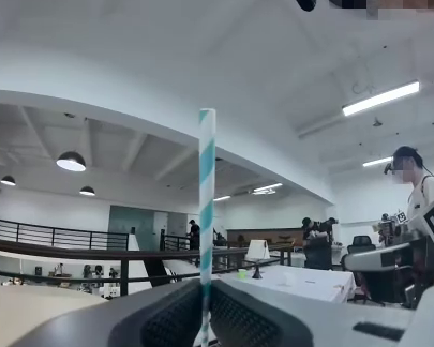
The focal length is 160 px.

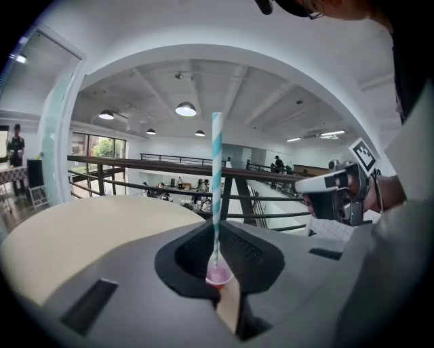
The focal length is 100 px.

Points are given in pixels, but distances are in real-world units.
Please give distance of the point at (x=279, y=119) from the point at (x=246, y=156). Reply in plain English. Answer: From the point at (x=279, y=119) to the point at (x=246, y=156) it is 3.3 m.
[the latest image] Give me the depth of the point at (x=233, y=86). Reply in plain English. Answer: The distance between the lens and the point at (x=233, y=86) is 3.0 m.
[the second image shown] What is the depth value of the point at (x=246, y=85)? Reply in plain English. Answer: The scene depth at the point at (x=246, y=85) is 2.9 m.
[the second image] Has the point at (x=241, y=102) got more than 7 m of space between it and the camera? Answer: no
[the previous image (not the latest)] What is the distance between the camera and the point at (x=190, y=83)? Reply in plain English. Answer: The image puts the point at (x=190, y=83) at a depth of 1.9 m.
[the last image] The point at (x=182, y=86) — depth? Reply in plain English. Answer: The distance from the camera to the point at (x=182, y=86) comes out to 3.0 m.
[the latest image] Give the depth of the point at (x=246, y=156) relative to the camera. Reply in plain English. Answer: Measured from the camera, the point at (x=246, y=156) is 7.2 m away.
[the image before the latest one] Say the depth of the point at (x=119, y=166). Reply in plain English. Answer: The distance from the camera to the point at (x=119, y=166) comes out to 6.0 m.
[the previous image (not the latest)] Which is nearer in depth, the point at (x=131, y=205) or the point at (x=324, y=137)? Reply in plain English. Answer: Between the point at (x=131, y=205) and the point at (x=324, y=137), the one that comes first in depth is the point at (x=324, y=137).
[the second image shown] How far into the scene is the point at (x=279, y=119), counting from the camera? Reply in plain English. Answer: The distance from the camera to the point at (x=279, y=119) comes out to 4.7 m.
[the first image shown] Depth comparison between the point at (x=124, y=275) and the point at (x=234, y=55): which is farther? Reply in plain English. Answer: Looking at the point at (x=124, y=275) and the point at (x=234, y=55), the one further back is the point at (x=234, y=55).
